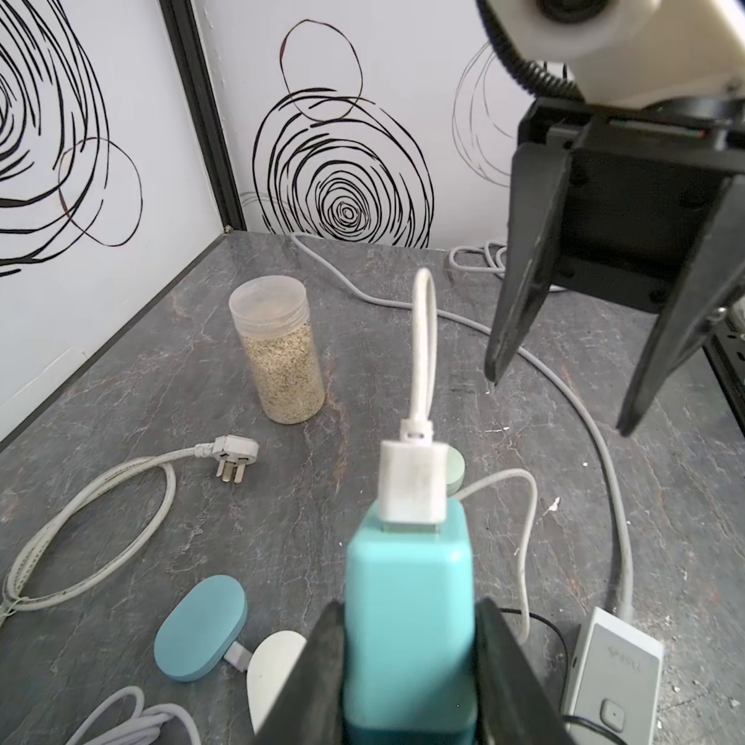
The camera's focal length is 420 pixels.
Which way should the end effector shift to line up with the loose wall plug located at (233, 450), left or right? Left
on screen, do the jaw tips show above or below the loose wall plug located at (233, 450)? Below
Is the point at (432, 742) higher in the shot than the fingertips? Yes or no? No
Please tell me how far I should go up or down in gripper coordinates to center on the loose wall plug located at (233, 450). 5.1 inches down
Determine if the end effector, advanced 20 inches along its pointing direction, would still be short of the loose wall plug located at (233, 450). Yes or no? No
